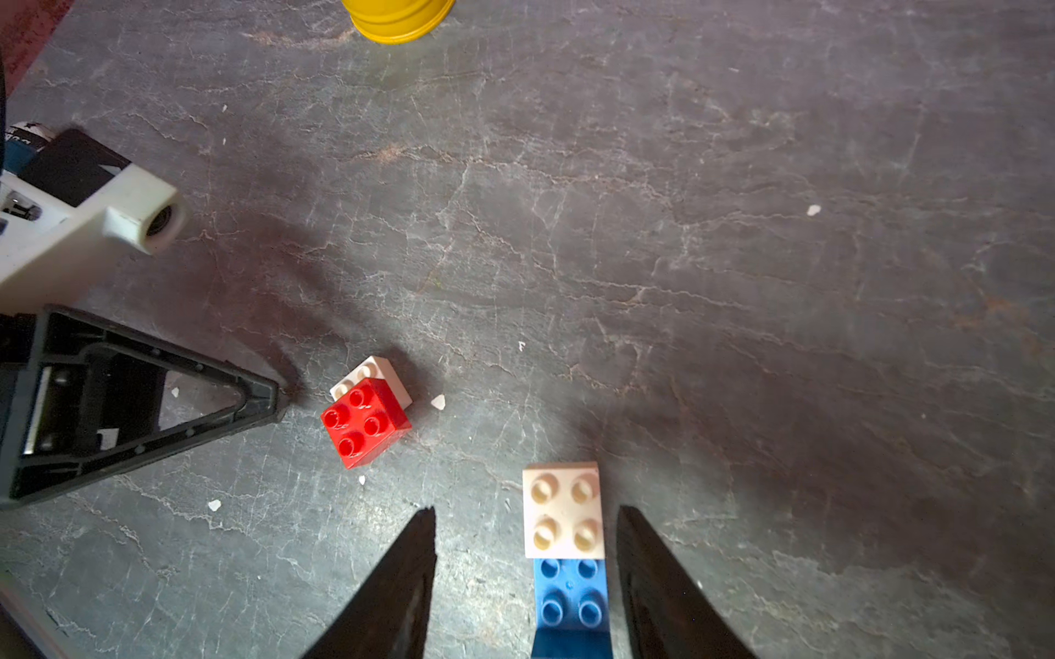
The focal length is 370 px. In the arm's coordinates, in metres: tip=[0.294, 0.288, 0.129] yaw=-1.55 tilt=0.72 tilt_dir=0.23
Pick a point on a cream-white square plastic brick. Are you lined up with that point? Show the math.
Cream-white square plastic brick: pixel (562, 486)
Spot straight below the gripper: (547, 493)
Error right in the image ≈ 0.006 m
Error up in the image ≈ 0.003 m
Image right, in the arm's axes = (cos(yaw), sin(yaw)) = (cos(-1.55), sin(-1.55)) = (0.021, -1.000)
Image up, in the arm's axes = (-sin(yaw), cos(yaw)) = (1.000, 0.021)
Move = error right × image right + error up × image up = 0.006 × (0.021, -1.000) + 0.003 × (1.000, 0.021) = (0.003, -0.006) m
Target = tip + move = (0.294, 0.288) + (0.003, -0.006) = (0.297, 0.282) m
Distance to move = √(0.003² + (-0.006)²) = 0.007 m
Lined up (within 0.02 m)? 0.007 < 0.02, so yes
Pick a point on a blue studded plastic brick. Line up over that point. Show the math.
Blue studded plastic brick: pixel (569, 580)
Spot straight below the gripper: (547, 493)
Error right in the image ≈ 0.006 m
Error up in the image ≈ -0.036 m
Image right, in the arm's axes = (cos(yaw), sin(yaw)) = (cos(-1.55), sin(-1.55)) = (0.021, -1.000)
Image up, in the arm's axes = (-sin(yaw), cos(yaw)) = (1.000, 0.021)
Move = error right × image right + error up × image up = 0.006 × (0.021, -1.000) + (-0.036) × (1.000, 0.021) = (-0.036, -0.007) m
Target = tip + move = (0.294, 0.288) + (-0.036, -0.007) = (0.258, 0.281) m
Distance to move = √((-0.036)² + (-0.007)²) = 0.037 m
Already lined up (within 0.02 m)? 0.037 ≥ 0.02, so no
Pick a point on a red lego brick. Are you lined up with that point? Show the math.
Red lego brick: pixel (364, 422)
Spot straight below the gripper: (547, 493)
Error right in the image ≈ -0.096 m
Error up in the image ≈ 0.025 m
Image right, in the arm's axes = (cos(yaw), sin(yaw)) = (cos(-1.55), sin(-1.55)) = (0.021, -1.000)
Image up, in the arm's axes = (-sin(yaw), cos(yaw)) = (1.000, 0.021)
Move = error right × image right + error up × image up = -0.096 × (0.021, -1.000) + 0.025 × (1.000, 0.021) = (0.023, 0.097) m
Target = tip + move = (0.294, 0.288) + (0.023, 0.097) = (0.317, 0.385) m
Distance to move = √(0.023² + 0.097²) = 0.100 m
Lined up (within 0.02 m)? 0.100 ≥ 0.02, so no
